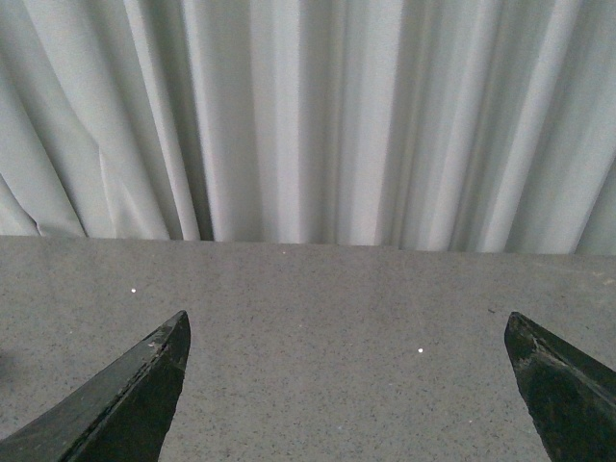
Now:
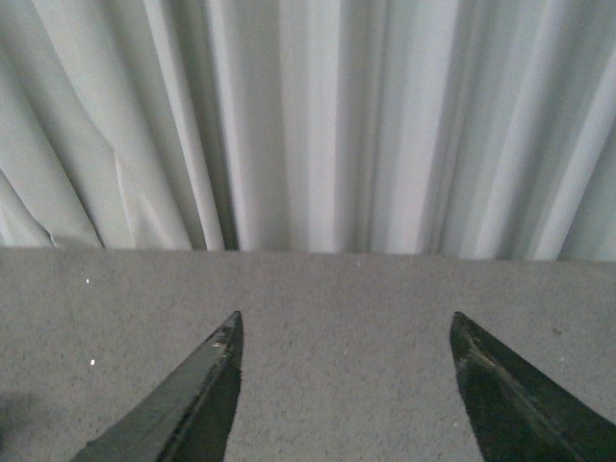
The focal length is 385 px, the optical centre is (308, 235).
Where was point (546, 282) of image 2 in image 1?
[489, 270]
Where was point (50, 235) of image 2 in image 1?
[36, 224]
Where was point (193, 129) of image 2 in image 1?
[171, 127]
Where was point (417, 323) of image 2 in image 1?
[367, 303]
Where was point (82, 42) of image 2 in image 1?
[70, 47]
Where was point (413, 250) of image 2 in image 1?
[372, 241]
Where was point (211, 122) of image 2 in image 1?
[188, 122]
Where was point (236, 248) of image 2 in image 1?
[211, 239]
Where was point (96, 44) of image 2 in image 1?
[83, 49]
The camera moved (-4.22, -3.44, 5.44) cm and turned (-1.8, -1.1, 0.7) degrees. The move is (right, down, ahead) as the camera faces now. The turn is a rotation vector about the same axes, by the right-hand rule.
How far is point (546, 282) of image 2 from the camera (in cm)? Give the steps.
In image 1: (489, 270)
Lens distortion: small
Corrected for the turn = (489, 270) rotated by (1.8, 1.1, -0.7) degrees = (498, 256)
Parallax in x = 498 - 546 = -48 px
Pixels from centre = 498 - 308 = 190 px
Depth = (focal length × move right - pixels from centre × move ahead) / parallax = (385 × (-4.22) - 190 × 5.44) / (-48) = (-1624.7 - 1033.6) / (-48) = -2658.3 / (-48) = 55.4 cm
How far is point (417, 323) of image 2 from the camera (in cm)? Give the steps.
In image 1: (367, 303)
Lens distortion: small
Corrected for the turn = (367, 303) rotated by (1.8, 1.1, -0.7) degrees = (375, 290)
Parallax in x = 375 - 417 = -42 px
Pixels from centre = 375 - 308 = 67 px
Depth = (focal length × move right - pixels from centre × move ahead) / parallax = (385 × (-4.22) - 67 × 5.44) / (-42) = (-1624.7 - 364.48) / (-42) = -1989.18 / (-42) = 47.4 cm
